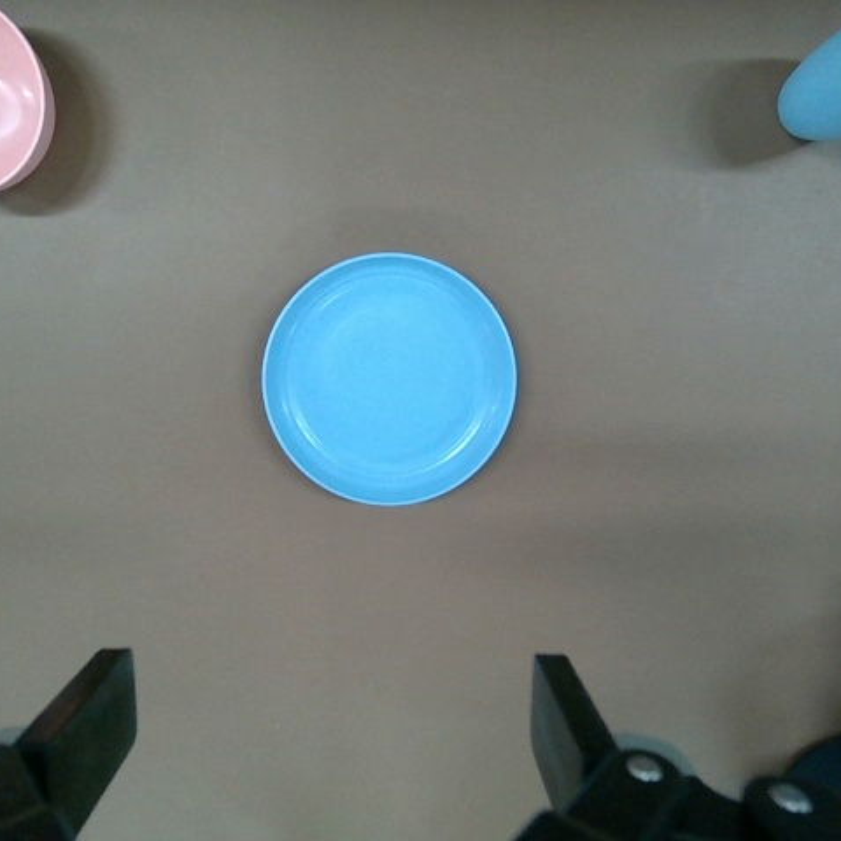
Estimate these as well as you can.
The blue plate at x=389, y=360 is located 39.7 centimeters from the end effector's fingertips.
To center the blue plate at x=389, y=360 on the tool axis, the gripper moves 1.9 centimeters to the right and 6.6 centimeters up.
